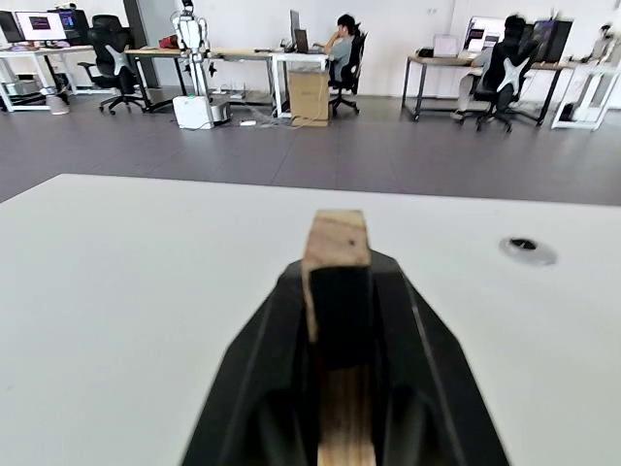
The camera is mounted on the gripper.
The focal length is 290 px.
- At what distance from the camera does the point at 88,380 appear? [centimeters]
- about 22.7 centimeters
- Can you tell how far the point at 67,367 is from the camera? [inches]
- about 9.3 inches
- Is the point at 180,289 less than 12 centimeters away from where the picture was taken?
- no
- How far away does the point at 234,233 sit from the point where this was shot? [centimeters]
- about 39.8 centimeters
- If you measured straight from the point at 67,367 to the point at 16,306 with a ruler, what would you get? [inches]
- about 4.5 inches
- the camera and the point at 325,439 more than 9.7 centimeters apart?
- no
